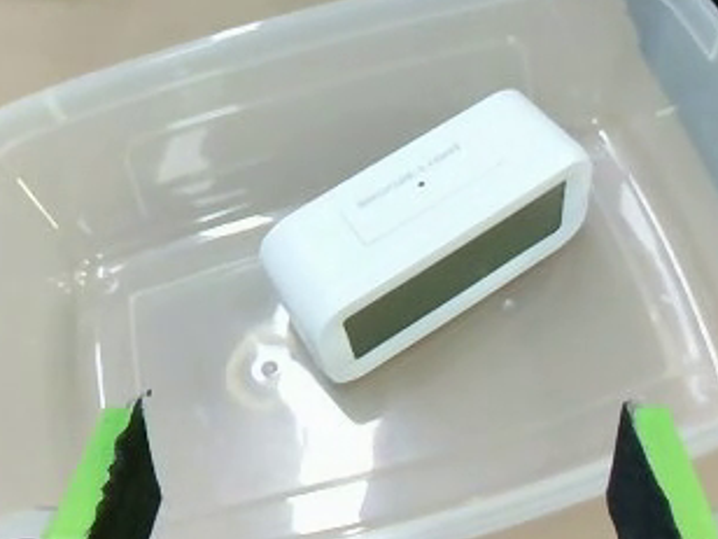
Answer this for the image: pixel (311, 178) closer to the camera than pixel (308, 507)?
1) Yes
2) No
2

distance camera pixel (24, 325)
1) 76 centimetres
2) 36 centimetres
2

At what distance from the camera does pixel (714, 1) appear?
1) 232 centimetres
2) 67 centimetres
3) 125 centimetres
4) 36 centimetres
2

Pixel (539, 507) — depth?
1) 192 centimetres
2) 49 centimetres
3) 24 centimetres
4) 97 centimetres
3

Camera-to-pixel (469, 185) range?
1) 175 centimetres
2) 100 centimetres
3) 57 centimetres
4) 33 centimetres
4

